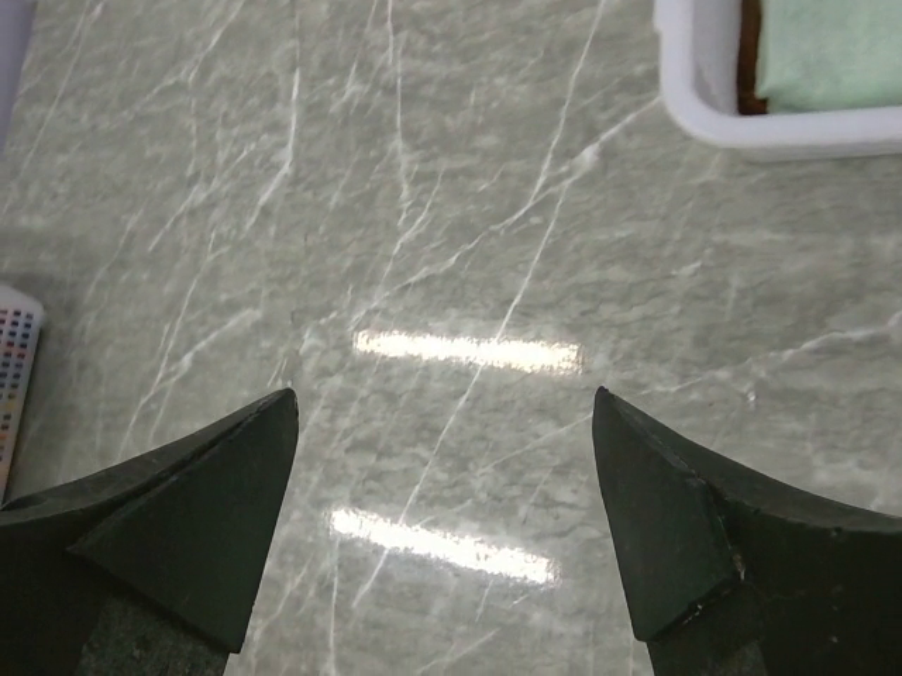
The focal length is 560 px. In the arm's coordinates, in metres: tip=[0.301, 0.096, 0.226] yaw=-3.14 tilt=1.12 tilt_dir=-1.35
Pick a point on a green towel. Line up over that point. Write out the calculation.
Green towel: pixel (828, 52)
Spot straight below the gripper: (602, 428)
Error right in the picture ≈ 0.134 m
Error up in the picture ≈ 0.189 m
Picture right, in the arm's axes = (cos(yaw), sin(yaw)) = (cos(-3.14), sin(-3.14)) = (-1.000, -0.002)
Picture up, in the arm's axes = (-sin(yaw), cos(yaw)) = (0.002, -1.000)
Move = error right * picture right + error up * picture up = 0.134 * (-1.000, -0.002) + 0.189 * (0.002, -1.000) = (-0.134, -0.189) m
Target = tip + move = (0.301, 0.096) + (-0.134, -0.189) = (0.167, -0.093) m
Length of the move = sqrt((-0.134)^2 + (-0.189)^2) = 0.232 m
Lined up before the move (within 0.02 m)? 0.232 >= 0.02, so no
